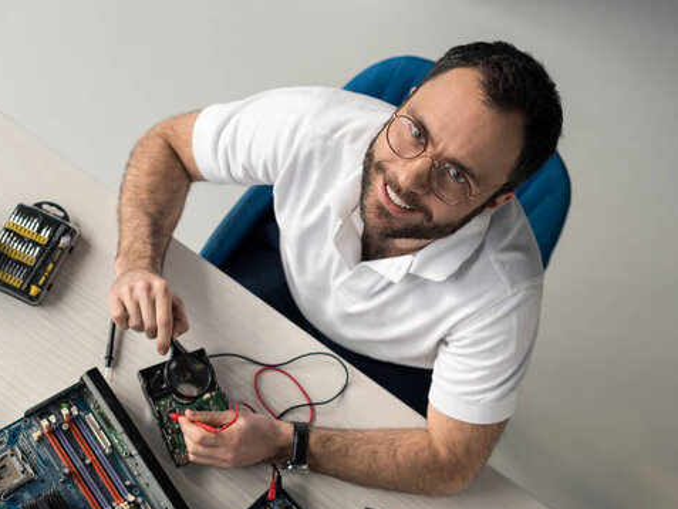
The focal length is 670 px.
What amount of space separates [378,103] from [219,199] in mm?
1170

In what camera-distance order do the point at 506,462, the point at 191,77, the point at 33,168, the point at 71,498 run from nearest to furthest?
1. the point at 71,498
2. the point at 33,168
3. the point at 506,462
4. the point at 191,77

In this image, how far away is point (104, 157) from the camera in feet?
8.03

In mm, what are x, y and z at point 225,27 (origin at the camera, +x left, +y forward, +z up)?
(453, 2698, 906)

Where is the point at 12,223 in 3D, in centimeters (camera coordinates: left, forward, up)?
(62, 129, 6)

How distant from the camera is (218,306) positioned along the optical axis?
1316mm

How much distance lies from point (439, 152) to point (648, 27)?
2.30m

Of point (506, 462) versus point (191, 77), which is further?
point (191, 77)

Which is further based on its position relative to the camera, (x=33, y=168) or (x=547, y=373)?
(x=547, y=373)

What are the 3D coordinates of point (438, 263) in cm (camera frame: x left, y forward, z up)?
(-19, 125, -2)

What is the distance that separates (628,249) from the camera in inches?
98.8

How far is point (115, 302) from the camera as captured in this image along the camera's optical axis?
1191 mm

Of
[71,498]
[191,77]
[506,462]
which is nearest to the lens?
[71,498]

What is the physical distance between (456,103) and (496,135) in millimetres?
88

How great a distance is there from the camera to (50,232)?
50.6 inches

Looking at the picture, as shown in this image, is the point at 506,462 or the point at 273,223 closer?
the point at 273,223

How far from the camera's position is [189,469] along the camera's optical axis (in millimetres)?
1171

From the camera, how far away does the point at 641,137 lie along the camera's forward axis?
2.71m

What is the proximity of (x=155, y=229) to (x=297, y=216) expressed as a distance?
29 cm

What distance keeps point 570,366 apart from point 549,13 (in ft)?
5.20

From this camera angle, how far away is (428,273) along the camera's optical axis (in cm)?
126

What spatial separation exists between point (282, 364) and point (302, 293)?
0.88ft

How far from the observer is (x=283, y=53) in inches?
106
